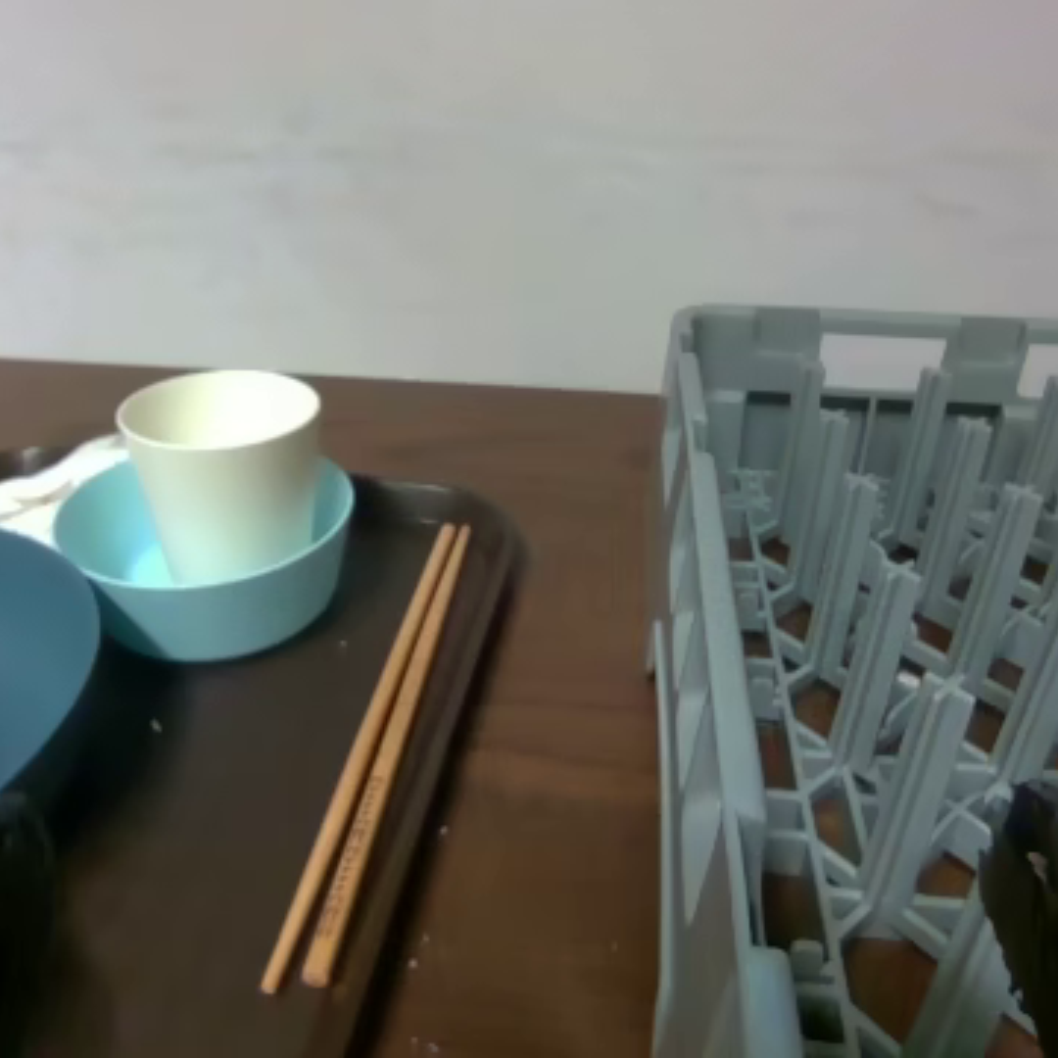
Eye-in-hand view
The white cup @ <251, 465> measures 6 centimetres across.
The straight-line distance between the light-blue dish @ <177, 621> and the white cup @ <251, 465> is 6 centimetres.
